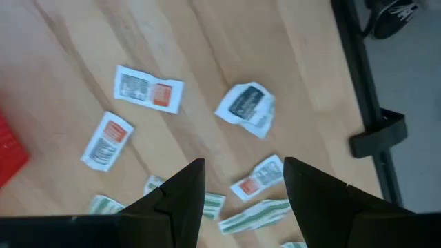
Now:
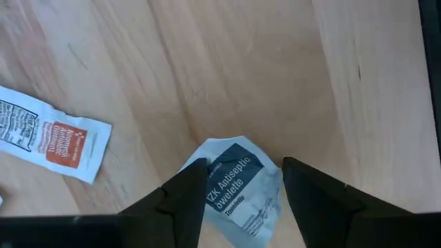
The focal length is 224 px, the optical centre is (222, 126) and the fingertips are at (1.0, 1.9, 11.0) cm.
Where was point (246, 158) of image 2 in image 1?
[255, 91]
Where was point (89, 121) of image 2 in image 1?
[172, 81]
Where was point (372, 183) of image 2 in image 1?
[320, 100]
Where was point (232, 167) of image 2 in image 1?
[248, 97]
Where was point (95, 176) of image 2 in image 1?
[177, 109]
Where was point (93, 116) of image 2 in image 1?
[174, 78]
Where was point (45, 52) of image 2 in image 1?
[146, 49]
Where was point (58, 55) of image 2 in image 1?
[153, 49]
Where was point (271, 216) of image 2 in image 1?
[269, 117]
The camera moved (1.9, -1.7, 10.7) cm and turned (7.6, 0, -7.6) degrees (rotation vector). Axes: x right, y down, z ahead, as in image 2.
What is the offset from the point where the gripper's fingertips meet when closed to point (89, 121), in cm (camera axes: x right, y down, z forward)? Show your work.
Match in image 1: (172, 81)
Lens distortion: small
Corrected for the turn = (172, 81) rotated by (-7.6, 0, 7.6) degrees = (177, 105)
Shift in x = 177 − 89 = 88 px
Pixels from centre = 177 − 222 = -45 px
Depth = (focal length × move right − pixels from centre × move ahead) ÷ shift = (224 × 1.9 − (-45) × 10.7) ÷ 88 = (425.6 − (-481.5)) ÷ 88 = 907.1 ÷ 88 = 10.3 cm
Right of the camera = (x − centre x) × depth ÷ focal length = (89 − 222) × 10.3 ÷ 224 = -6.1 cm
Down from the camera = (y − centre y) × depth ÷ focal length = (121 − 126) × 10.3 ÷ 224 = -0.2 cm
Offset = (right, down, depth) − fingertips = (-6.1, -0.2, 10.3) − (1.0, 1.9, 11.0) = (-7.1, -2.1, -0.7) cm
If I closed now, would that point be between the fingertips? no
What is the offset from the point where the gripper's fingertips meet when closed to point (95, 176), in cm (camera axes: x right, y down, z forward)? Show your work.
Match in image 1: (177, 109)
Lens distortion: small
Corrected for the turn = (177, 109) rotated by (-7.6, 0, 7.6) degrees = (178, 133)
Shift in x = 178 − 95 = 83 px
Pixels from centre = 178 − 222 = -44 px
Depth = (focal length × move right − pixels from centre × move ahead) ÷ shift = (224 × 1.9 − (-44) × 10.7) ÷ 83 = (425.6 − (-470.8)) ÷ 83 = 896.4 ÷ 83 = 10.8 cm
Right of the camera = (x − centre x) × depth ÷ focal length = (95 − 222) × 10.8 ÷ 224 = -6.1 cm
Down from the camera = (y − centre y) × depth ÷ focal length = (176 − 126) × 10.8 ÷ 224 = 2.4 cm
Offset = (right, down, depth) − fingertips = (-6.1, 2.4, 10.8) − (1.0, 1.9, 11.0) = (-7.1, 0.5, -0.2) cm
If I closed now, would that point be between the fingertips? no
